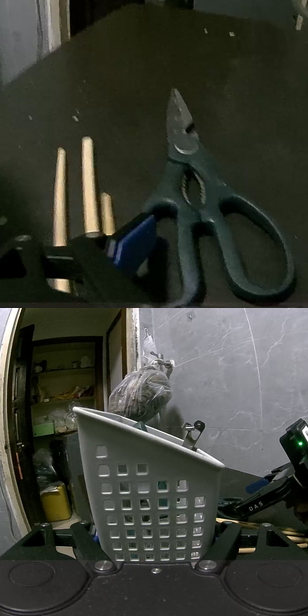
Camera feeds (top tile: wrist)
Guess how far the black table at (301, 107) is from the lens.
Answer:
That's 28.5 cm.
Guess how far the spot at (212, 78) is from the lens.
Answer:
That's 32.3 cm.
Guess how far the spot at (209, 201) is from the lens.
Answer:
That's 18.2 cm.
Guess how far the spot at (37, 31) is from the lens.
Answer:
That's 92.5 cm.
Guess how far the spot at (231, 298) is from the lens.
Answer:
That's 14.4 cm.
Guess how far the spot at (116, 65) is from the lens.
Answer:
That's 34.3 cm.
